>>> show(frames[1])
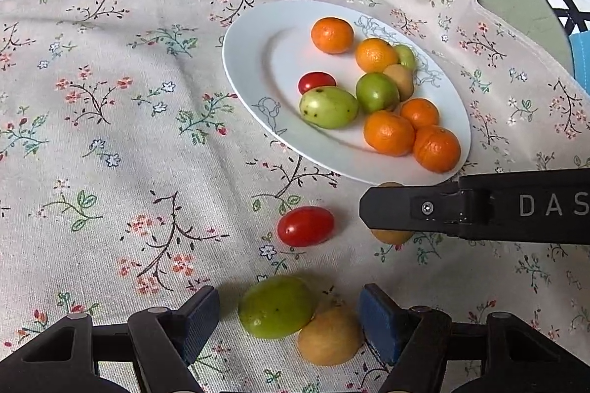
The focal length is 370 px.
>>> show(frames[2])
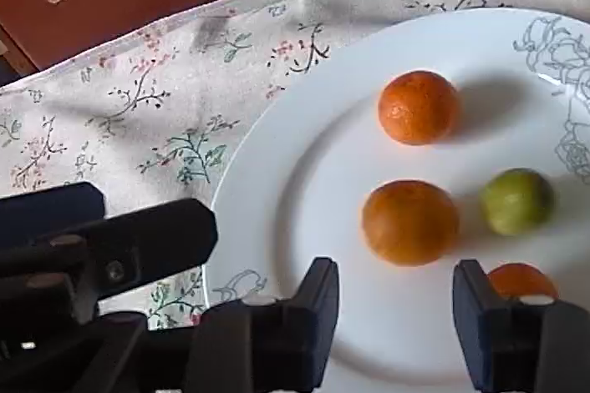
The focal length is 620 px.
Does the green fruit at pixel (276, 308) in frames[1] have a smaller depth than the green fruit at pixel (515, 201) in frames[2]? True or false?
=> True.
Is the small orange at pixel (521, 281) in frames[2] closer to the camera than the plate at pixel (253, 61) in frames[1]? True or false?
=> True.
